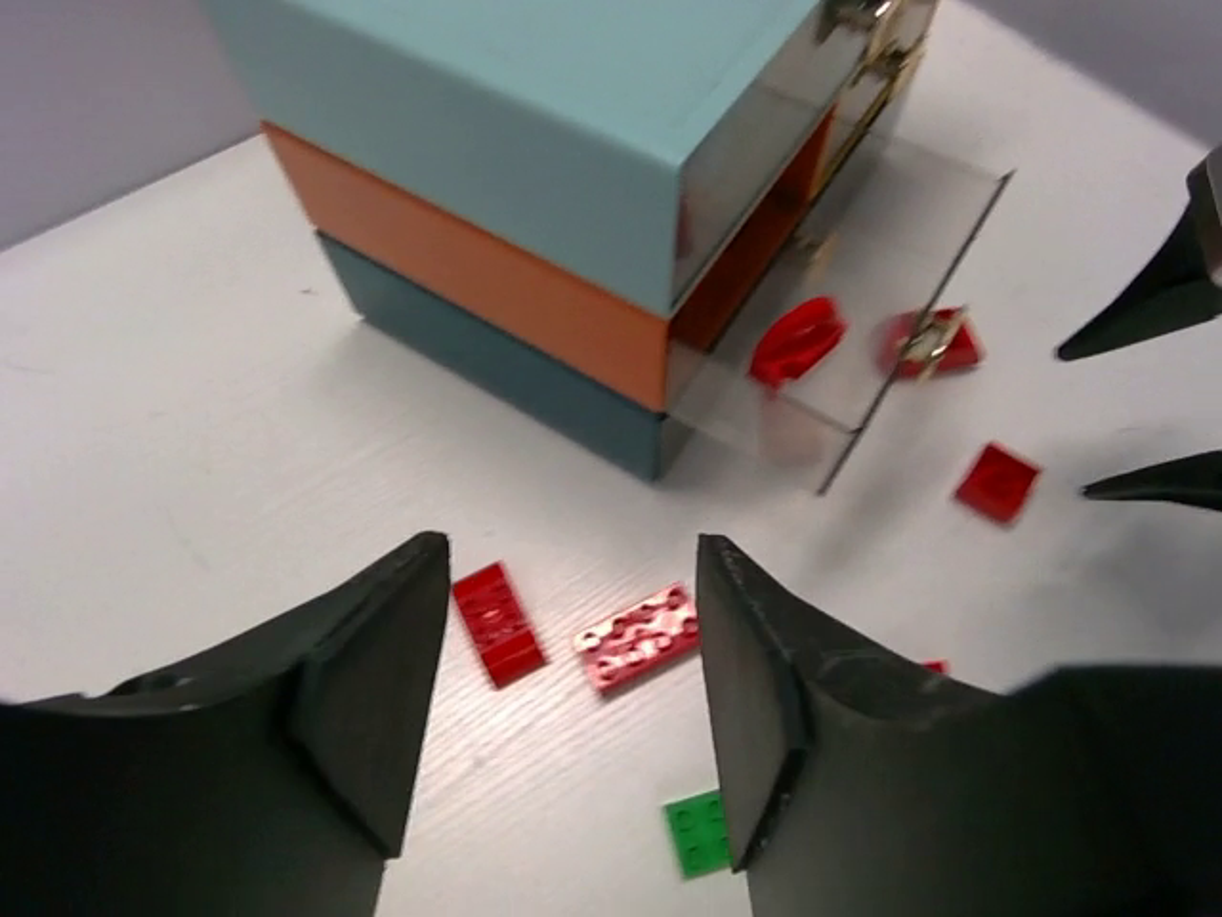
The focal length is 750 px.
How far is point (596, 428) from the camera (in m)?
0.414
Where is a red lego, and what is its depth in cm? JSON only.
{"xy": [485, 600], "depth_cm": 39.2}
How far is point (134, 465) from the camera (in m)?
0.457
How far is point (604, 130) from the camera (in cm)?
23.6
